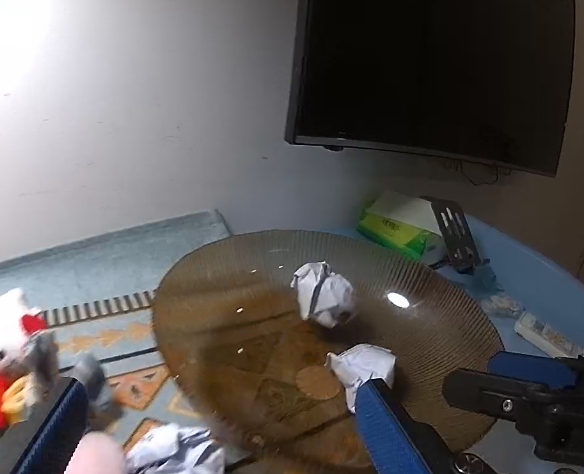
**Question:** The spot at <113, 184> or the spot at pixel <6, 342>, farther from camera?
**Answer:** The spot at <113, 184>.

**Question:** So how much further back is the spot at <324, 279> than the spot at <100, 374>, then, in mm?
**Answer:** 111 mm.

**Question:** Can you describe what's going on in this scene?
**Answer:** A robot's gripper is held over a cluttered surface with a large, round container holding two crumpled whitish wads. More crumpled pieces and some colourful items lie at the lower left, and a green and white packet sits behind the container. A dark screen hangs on the pale wall in the background.

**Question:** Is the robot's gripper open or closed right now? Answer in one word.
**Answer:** Open

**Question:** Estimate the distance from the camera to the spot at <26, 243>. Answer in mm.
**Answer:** 355 mm.

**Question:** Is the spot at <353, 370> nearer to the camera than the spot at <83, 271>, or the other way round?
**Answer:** The spot at <353, 370>.

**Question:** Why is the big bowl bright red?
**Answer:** The big bowl isn't red; it's a see-through brown.

